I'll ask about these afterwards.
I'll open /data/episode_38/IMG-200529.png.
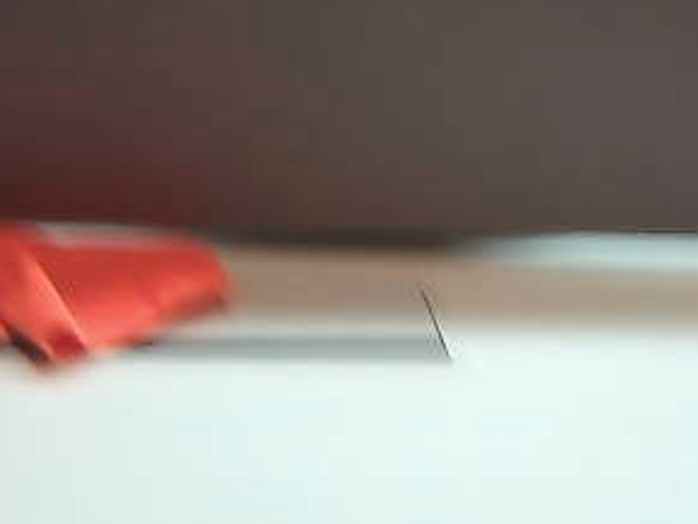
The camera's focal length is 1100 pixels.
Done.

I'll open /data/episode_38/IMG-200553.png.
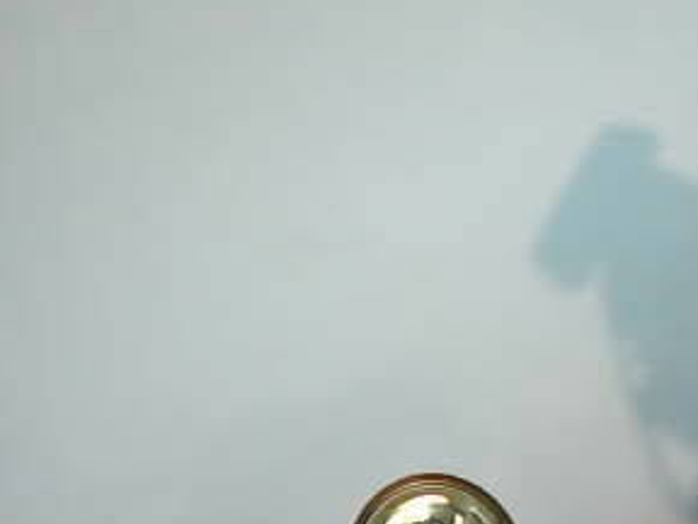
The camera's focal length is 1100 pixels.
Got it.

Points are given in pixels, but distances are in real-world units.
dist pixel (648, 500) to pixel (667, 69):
20.5 centimetres
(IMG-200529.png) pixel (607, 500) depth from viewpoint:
62.4 centimetres
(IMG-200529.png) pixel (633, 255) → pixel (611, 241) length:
2.5 centimetres
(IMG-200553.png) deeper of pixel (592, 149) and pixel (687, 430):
pixel (592, 149)
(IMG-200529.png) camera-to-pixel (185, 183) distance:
79.4 centimetres
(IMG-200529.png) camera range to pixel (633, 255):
90.9 centimetres
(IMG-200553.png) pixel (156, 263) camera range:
44.7 centimetres
